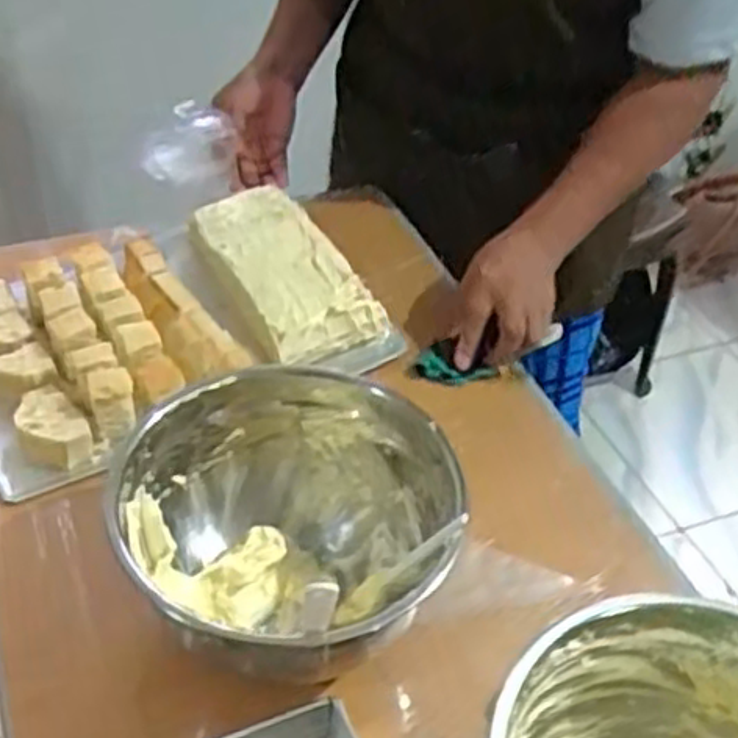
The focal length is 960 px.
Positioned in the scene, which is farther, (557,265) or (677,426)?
(677,426)

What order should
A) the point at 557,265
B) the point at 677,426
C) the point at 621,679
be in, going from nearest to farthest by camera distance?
the point at 621,679, the point at 557,265, the point at 677,426

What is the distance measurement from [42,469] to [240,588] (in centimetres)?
18.5

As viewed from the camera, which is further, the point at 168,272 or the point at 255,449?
the point at 168,272

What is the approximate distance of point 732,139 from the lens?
196.9 centimetres

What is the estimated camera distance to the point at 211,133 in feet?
2.915

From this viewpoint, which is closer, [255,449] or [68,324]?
[255,449]

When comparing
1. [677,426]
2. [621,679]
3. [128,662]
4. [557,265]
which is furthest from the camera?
[677,426]

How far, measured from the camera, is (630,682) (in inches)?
21.90

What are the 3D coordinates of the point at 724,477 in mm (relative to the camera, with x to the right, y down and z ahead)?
(613, 189, 1707)

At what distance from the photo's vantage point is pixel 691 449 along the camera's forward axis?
1.753 m

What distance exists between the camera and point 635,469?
168.2cm

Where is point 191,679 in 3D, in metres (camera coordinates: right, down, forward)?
(-0.113, 0.198, 0.601)

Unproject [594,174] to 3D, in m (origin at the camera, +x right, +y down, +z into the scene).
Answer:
(0.188, -0.162, 0.825)

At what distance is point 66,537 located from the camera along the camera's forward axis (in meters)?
0.679

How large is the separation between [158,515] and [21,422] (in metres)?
0.175

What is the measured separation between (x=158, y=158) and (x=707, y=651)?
2.069 feet

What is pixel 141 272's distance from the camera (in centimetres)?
81.2

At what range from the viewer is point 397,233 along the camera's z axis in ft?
3.087

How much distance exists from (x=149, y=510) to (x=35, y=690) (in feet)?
0.473

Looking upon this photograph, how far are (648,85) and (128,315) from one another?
18.54 inches

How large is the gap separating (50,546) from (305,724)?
228 millimetres

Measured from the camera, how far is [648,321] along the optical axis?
1.761 metres
